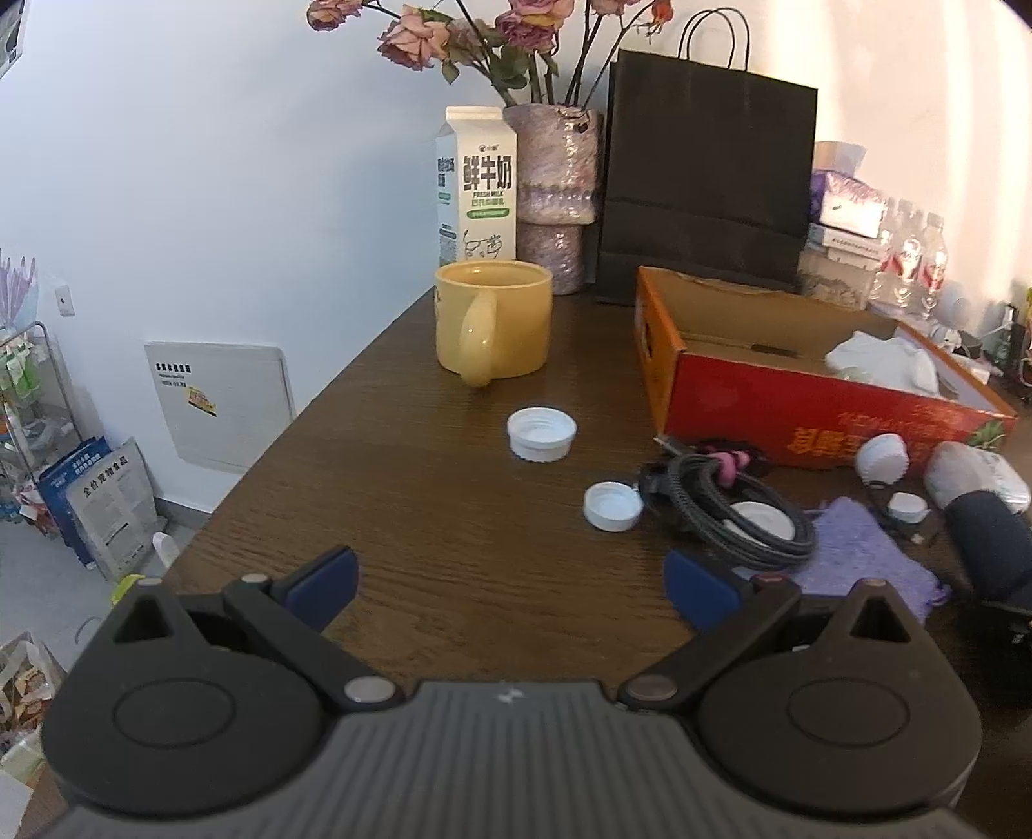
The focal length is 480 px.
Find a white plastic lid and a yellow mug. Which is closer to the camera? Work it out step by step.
White plastic lid: at (614, 505), depth ≈ 24.8 cm
Yellow mug: at (492, 307), depth ≈ 33.1 cm
Depths: 24.8 < 33.1
Answer: white plastic lid
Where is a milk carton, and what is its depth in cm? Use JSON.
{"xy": [475, 141], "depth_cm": 45.2}
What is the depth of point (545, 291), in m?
0.369
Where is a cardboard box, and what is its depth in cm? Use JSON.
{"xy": [747, 342], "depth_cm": 47.1}
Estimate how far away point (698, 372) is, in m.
0.265
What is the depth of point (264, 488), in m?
0.259
